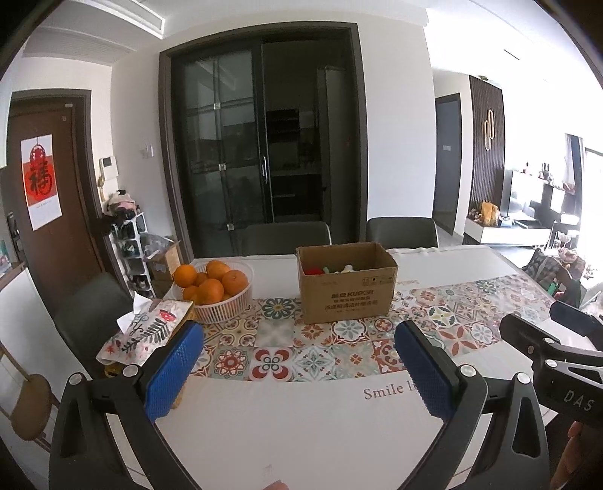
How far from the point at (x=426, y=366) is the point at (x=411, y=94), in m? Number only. 1.94
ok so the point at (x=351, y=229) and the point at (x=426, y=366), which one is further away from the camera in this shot point at (x=351, y=229)
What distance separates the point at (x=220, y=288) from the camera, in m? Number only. 0.58
